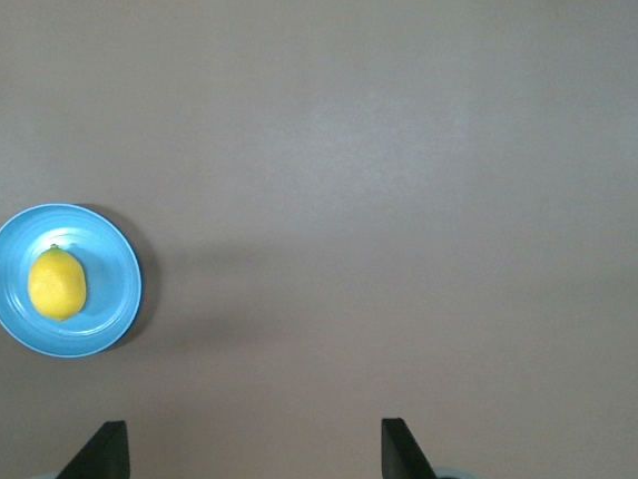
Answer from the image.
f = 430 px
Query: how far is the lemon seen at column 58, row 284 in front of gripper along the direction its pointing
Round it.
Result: 35 cm
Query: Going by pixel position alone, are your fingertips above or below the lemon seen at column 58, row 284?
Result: below
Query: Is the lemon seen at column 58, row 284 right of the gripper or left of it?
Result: left
